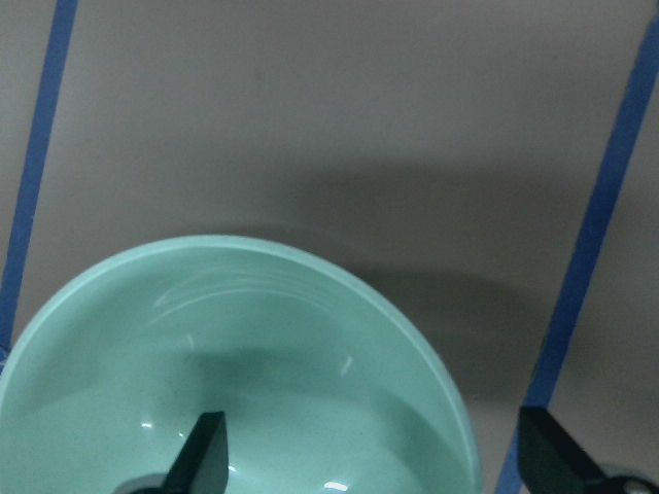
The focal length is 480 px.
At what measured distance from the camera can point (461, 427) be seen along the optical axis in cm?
14.3

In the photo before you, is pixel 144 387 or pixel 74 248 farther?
pixel 74 248

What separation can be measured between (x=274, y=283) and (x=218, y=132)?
2.71 inches

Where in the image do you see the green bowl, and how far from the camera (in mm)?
(227,360), 192 mm

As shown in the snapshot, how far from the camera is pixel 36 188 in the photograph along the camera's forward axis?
0.208 meters

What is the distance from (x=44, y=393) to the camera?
0.154 m

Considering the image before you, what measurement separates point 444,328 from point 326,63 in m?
0.116

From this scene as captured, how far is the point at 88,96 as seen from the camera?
0.663ft

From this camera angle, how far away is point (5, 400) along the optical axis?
142mm

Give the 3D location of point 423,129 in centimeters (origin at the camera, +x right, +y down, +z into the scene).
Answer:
(3.6, -4.7, 18.7)

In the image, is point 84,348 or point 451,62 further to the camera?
point 451,62

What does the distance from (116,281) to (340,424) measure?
10.2 centimetres

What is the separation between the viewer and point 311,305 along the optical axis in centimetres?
18.3

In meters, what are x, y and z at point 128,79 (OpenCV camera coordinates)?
(-0.085, -0.071, 0.200)

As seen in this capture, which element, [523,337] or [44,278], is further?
[44,278]

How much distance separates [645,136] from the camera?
17.8 centimetres

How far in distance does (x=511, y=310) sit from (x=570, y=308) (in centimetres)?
2.3

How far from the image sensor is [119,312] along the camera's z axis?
0.163 meters
